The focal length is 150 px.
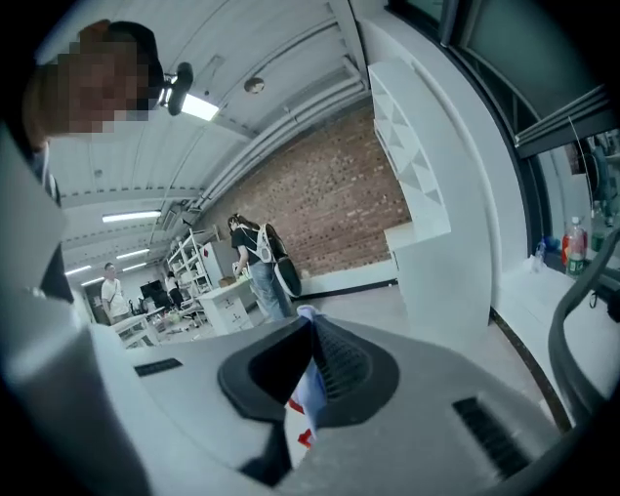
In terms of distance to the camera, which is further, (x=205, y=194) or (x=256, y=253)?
(x=205, y=194)

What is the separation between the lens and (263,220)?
2.506 metres

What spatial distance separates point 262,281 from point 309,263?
91.2 cm

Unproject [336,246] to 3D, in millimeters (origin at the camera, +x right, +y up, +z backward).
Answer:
(375, 20, -2065)

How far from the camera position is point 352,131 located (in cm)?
158.5

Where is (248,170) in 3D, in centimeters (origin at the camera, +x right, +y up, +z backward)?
(-114.2, 142.7, -240.9)

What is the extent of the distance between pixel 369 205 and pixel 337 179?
21.87 inches

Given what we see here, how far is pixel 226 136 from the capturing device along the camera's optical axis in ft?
5.734

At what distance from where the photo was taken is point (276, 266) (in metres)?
1.617

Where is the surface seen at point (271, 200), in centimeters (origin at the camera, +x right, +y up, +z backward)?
(-63.7, 78.8, -234.2)

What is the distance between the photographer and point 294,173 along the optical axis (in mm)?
2067

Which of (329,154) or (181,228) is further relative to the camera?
(181,228)

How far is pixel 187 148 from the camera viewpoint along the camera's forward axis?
5.213ft

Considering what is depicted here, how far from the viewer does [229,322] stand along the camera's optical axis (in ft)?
4.830

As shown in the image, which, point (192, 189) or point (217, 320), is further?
point (192, 189)

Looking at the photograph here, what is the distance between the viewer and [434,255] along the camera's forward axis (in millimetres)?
667

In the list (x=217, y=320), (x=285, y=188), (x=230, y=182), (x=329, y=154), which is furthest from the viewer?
(x=230, y=182)

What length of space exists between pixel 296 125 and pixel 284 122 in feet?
0.598

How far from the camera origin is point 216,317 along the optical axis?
1.472 m

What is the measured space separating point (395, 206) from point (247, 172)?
253.1cm

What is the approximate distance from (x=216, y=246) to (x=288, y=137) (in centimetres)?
227.9

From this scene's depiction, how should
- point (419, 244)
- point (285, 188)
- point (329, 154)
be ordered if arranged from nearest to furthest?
point (419, 244) → point (329, 154) → point (285, 188)

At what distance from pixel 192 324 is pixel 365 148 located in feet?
15.447
